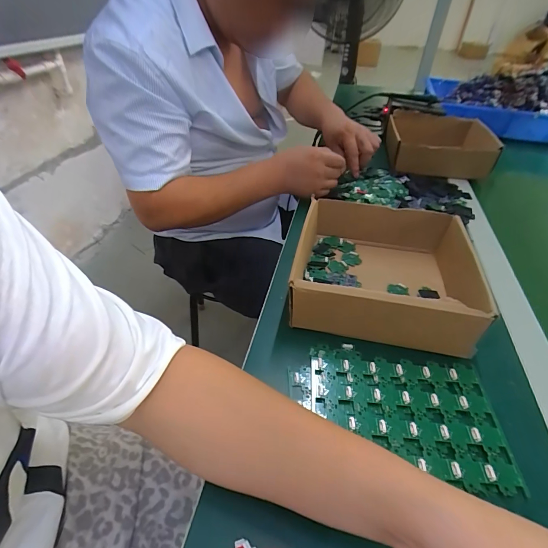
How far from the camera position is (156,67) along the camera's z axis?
20.07 inches

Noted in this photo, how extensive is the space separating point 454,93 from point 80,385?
3.707 feet

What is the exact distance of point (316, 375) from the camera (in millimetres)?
351

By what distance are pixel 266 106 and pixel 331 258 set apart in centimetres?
45.9

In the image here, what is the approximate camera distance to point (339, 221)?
1.676 feet

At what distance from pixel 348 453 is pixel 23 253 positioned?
0.241 meters

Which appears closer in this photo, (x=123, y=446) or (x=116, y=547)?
(x=116, y=547)

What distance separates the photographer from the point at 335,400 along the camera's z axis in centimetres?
32.8

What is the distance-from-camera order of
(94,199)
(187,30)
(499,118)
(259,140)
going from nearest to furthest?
(187,30)
(259,140)
(499,118)
(94,199)

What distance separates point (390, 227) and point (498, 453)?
30.7cm

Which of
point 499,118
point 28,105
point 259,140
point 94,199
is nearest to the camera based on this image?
point 259,140

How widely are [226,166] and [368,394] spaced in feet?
1.878

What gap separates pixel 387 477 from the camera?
208 millimetres

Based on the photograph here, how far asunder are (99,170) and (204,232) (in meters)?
0.993

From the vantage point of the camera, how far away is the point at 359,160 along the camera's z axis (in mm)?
697

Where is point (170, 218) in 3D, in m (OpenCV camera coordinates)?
(-0.193, -0.104, 0.621)

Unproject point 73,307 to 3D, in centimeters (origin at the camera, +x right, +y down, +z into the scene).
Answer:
(-13.6, 2.3, 22.6)

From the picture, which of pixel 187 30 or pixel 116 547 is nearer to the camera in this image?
pixel 116 547

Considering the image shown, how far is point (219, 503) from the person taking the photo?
258 millimetres

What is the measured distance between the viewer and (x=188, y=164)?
0.623m

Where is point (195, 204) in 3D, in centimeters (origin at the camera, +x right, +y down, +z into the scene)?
(-14.1, -12.6, 60.2)

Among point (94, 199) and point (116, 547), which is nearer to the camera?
point (116, 547)

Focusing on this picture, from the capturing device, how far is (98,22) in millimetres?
499
